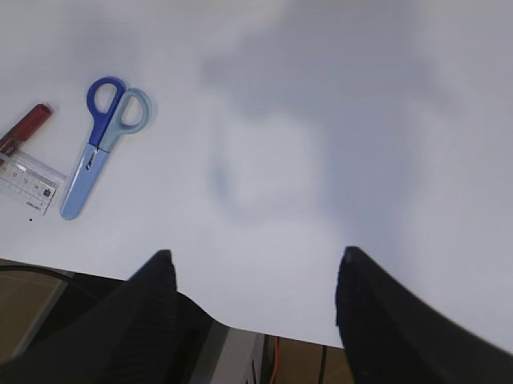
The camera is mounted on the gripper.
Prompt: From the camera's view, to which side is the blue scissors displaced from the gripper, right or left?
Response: left

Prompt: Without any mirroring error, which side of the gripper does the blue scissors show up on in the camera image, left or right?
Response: left

